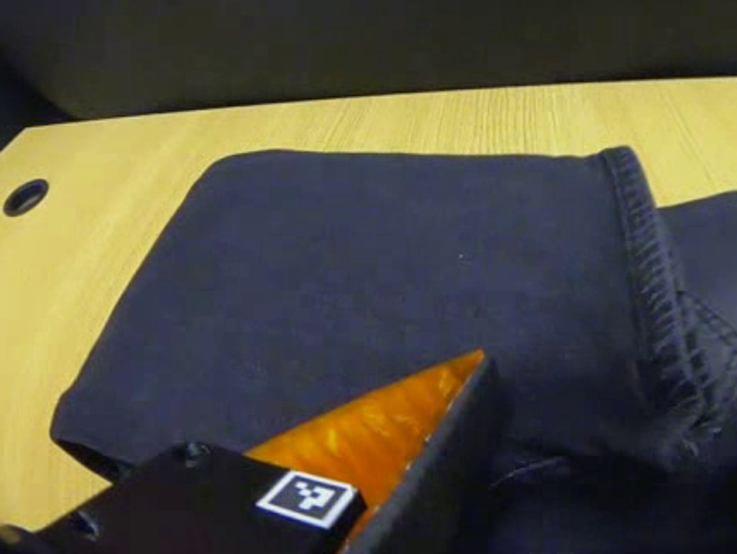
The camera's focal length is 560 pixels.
### How far away does the dark jeans at (378,293) sit from the point where this was shot?
[A] 37.4 centimetres [B] 26.4 centimetres
B

### Give the 3D distance separating the dark jeans at (378,293) and the spot at pixel (420,542).
[A] 16.1 centimetres [B] 9.7 centimetres
A

### The spot at pixel (299,19) is how far from the camera?
[A] 10.8 centimetres [B] 5.6 centimetres [C] 39.8 centimetres [D] 20.8 centimetres
C

### Straight-line distance, the spot at pixel (306,191) to the spot at pixel (645,93)?
[A] 10.0 centimetres [B] 6.0 centimetres [C] 16.8 centimetres [D] 28.1 centimetres
D

### From the camera's point of view, is the spot at pixel (645,93) or the spot at pixel (420,542) farther away?
[A] the spot at pixel (645,93) [B] the spot at pixel (420,542)
A

### Can you tell how far the spot at pixel (306,191) is from the camera?
[A] 15.8 centimetres [B] 33.7 centimetres
B

### Please report the distance between the lens and the spot at pixel (722,155).
[A] 18.5 centimetres [B] 30.2 centimetres
B

